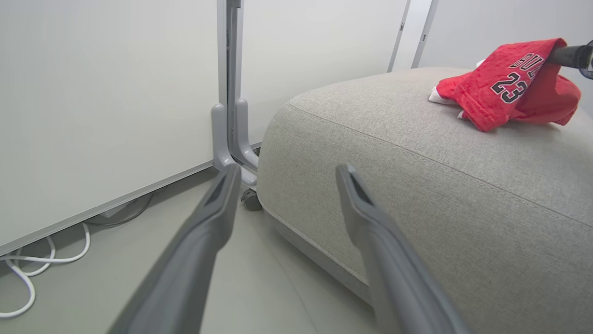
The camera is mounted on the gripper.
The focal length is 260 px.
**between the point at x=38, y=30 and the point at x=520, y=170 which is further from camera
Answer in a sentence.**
Depth comparison of the point at x=38, y=30 and the point at x=520, y=170: the farther is the point at x=38, y=30.

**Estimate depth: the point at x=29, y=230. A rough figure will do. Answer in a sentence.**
In this image, the depth of the point at x=29, y=230 is roughly 17 inches.

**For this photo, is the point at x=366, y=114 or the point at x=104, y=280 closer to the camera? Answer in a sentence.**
Comparing the point at x=366, y=114 and the point at x=104, y=280, the smaller distance from the camera belongs to the point at x=366, y=114.

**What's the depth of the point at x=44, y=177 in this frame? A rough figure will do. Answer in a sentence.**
The point at x=44, y=177 has a depth from the camera of 17 inches.

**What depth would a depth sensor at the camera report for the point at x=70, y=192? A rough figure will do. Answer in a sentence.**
The distance between the lens and the point at x=70, y=192 is 18 inches.

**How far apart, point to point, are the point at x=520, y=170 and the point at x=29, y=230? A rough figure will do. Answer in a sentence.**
The point at x=29, y=230 lies at a distance from the point at x=520, y=170 of about 30 inches.

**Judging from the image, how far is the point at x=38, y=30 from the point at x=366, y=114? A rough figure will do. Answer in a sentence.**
Measured point to point, the point at x=38, y=30 and the point at x=366, y=114 are 20 inches apart.

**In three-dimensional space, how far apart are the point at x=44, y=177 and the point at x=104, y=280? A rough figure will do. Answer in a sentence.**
The Euclidean distance from the point at x=44, y=177 to the point at x=104, y=280 measures 9 inches.

